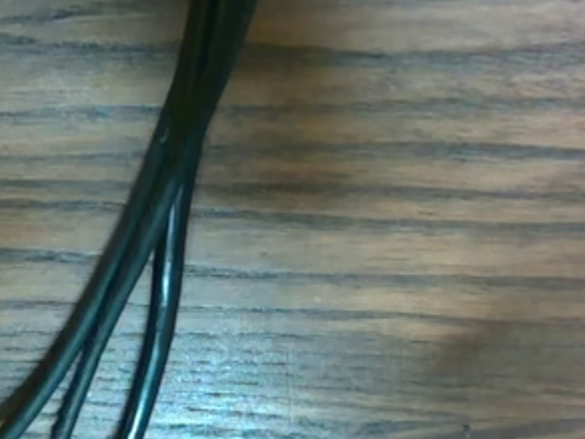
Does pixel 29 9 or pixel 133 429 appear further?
pixel 133 429

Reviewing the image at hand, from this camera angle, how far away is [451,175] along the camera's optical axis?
110mm

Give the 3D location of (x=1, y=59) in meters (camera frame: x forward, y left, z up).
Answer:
(0.095, 0.045, 0.025)

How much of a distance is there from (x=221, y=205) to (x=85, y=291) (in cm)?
2.8

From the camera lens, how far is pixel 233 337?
11.5cm

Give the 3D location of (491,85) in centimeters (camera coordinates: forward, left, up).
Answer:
(10.6, -2.9, 2.0)

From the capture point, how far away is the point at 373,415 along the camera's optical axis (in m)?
0.123

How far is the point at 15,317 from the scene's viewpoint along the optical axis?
0.357 feet

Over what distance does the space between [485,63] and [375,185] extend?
2.3 cm

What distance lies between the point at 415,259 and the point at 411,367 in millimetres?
21

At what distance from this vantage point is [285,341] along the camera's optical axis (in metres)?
0.116

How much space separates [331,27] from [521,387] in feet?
0.237

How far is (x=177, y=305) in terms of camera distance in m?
0.109

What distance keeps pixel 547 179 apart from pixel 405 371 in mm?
40

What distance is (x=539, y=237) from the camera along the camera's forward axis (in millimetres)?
115

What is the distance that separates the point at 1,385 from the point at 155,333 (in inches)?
1.30

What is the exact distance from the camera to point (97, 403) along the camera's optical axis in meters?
0.116

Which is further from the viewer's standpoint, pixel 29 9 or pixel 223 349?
pixel 223 349

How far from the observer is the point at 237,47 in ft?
0.324

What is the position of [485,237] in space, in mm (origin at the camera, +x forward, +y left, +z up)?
(114, -31, -3)
